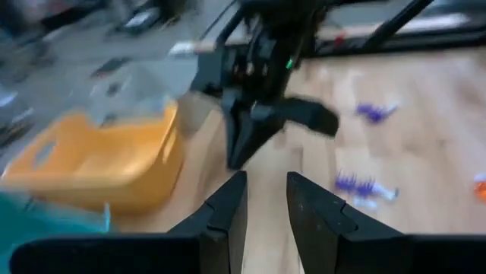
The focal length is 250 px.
How far off are the gripper fingertips from the orange bin located at (86, 166) in cm? Round it.
The orange bin located at (86, 166) is located 39 centimeters from the end effector's fingertips.

